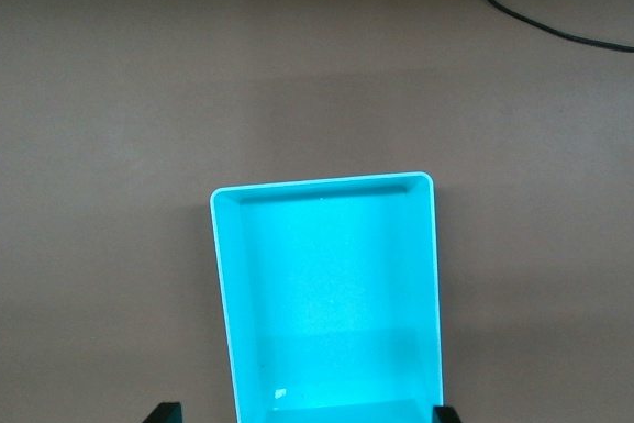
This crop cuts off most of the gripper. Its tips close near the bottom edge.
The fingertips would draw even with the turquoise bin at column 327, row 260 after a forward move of 40.6 centimeters.
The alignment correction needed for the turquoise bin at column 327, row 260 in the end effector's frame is 0.0 centimeters to the right and 1.2 centimeters up.
